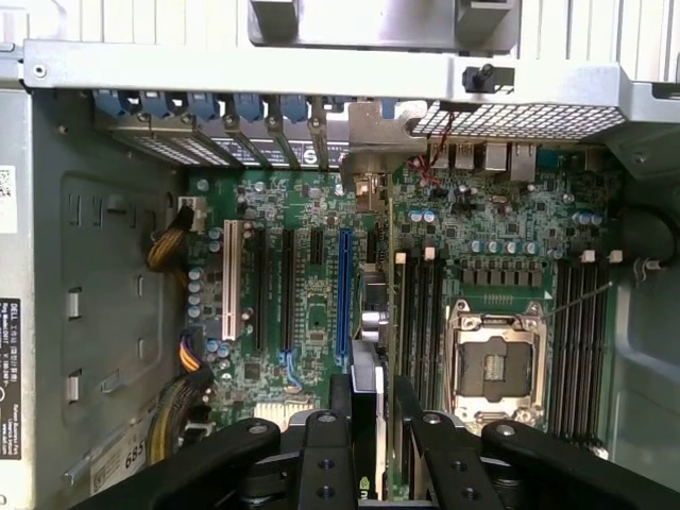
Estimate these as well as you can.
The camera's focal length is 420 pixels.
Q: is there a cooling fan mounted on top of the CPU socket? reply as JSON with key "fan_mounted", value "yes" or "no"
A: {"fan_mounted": "no"}
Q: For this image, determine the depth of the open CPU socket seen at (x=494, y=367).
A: about 0.31 m
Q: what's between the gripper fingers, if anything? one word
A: card
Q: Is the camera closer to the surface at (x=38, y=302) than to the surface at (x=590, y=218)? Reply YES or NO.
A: YES
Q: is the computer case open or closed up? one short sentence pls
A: The case is open.
